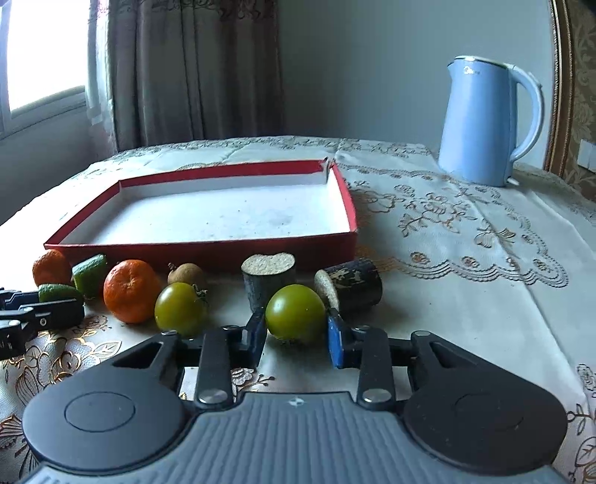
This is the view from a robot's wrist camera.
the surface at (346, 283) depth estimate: 16 centimetres.
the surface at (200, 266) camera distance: 21 centimetres.
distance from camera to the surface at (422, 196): 35 centimetres.
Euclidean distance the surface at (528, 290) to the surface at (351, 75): 115 centimetres.
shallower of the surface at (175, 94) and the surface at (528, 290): The surface at (528, 290).
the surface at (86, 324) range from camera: 16 centimetres.
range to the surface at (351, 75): 102 centimetres.
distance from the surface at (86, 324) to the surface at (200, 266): 11 centimetres.
